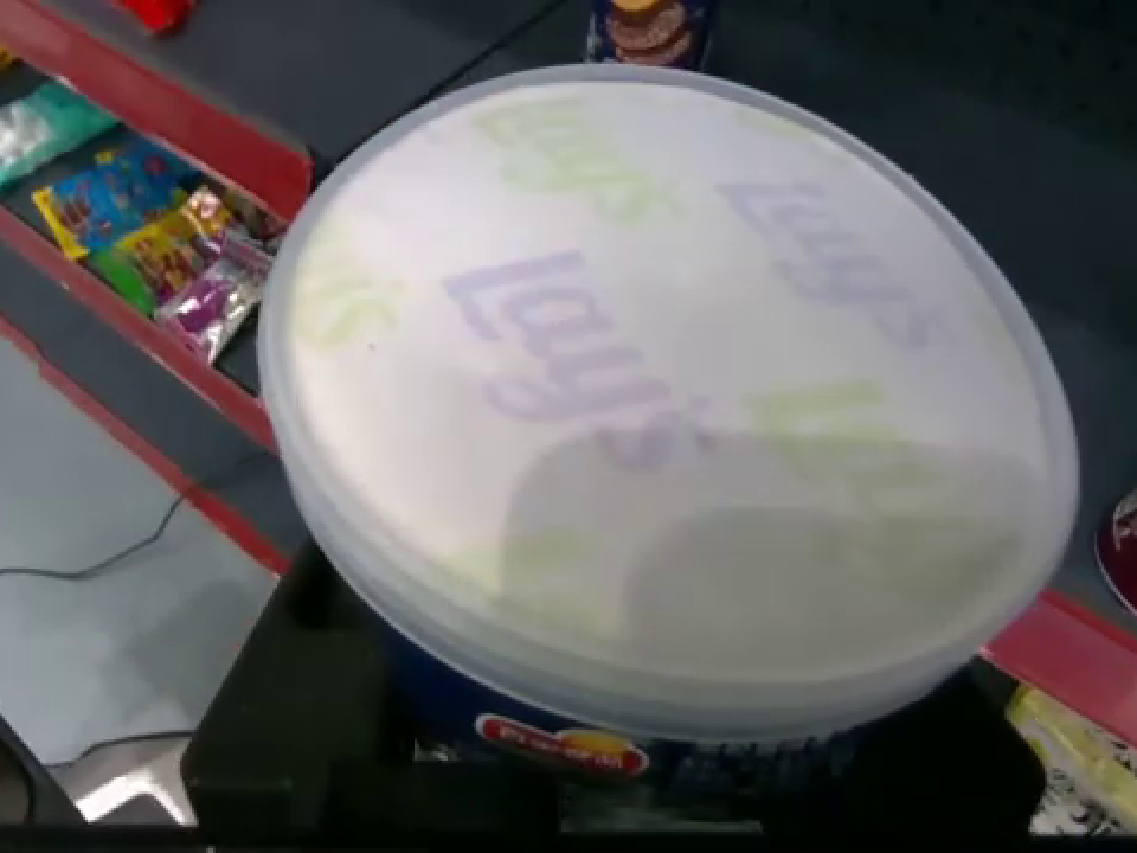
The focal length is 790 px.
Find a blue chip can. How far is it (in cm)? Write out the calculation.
Pixel: (671, 43)
Opposite edges: (588, 34), (709, 34)
Size in the image = 709 - 588 = 121 px
Physical size ≈ 6.1 cm
Depth = focal length · physical size / size in the image = 790 · 6.1 / 121 = 39.8 cm
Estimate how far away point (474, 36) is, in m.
0.49
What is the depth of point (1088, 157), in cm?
44.0
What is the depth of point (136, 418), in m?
1.28
